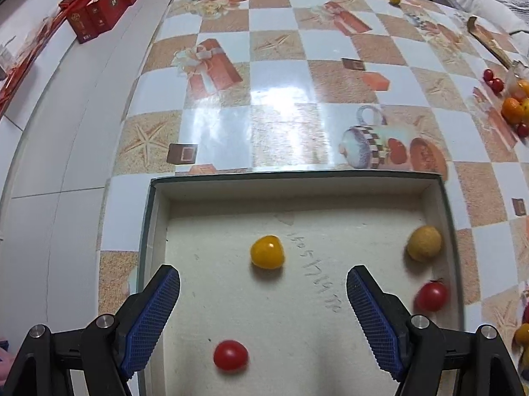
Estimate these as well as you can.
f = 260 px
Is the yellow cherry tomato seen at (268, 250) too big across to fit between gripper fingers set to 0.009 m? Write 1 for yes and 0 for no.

1

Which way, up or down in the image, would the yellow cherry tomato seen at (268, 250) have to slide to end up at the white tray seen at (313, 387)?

Down

